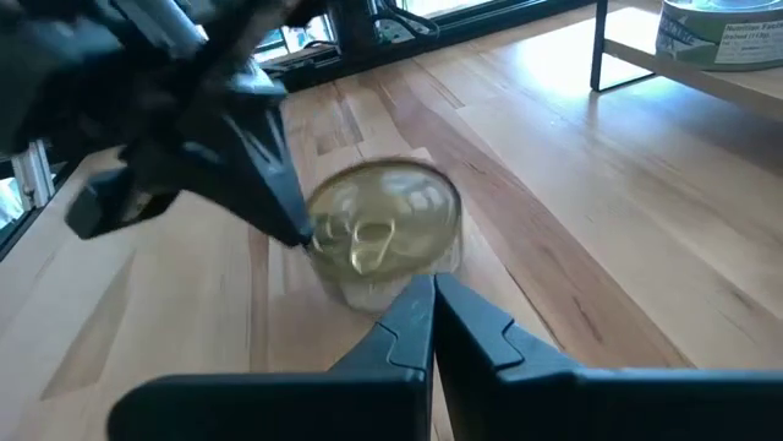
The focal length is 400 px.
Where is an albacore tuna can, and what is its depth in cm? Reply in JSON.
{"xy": [384, 208], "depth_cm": 20.1}
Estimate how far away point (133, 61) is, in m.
0.164
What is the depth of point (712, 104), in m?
0.294
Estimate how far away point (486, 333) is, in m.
0.070
